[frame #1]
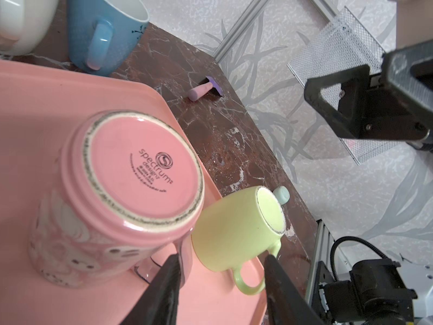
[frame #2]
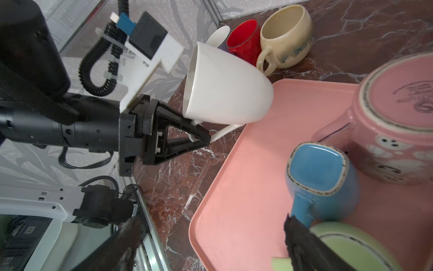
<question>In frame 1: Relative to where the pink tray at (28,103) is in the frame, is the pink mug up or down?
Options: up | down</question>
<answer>down</answer>
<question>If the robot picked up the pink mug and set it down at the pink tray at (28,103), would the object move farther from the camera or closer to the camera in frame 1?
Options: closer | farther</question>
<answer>farther</answer>
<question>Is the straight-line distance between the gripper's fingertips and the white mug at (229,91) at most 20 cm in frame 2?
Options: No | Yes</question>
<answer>Yes</answer>
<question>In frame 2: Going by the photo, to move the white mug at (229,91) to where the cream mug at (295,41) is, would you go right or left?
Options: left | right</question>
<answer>right</answer>
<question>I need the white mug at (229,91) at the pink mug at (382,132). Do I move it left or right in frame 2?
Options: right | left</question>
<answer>right</answer>
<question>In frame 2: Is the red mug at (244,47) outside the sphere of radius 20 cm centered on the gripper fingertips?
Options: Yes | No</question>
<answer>Yes</answer>
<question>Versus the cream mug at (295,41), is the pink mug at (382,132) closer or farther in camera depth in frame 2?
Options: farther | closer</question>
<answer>closer</answer>
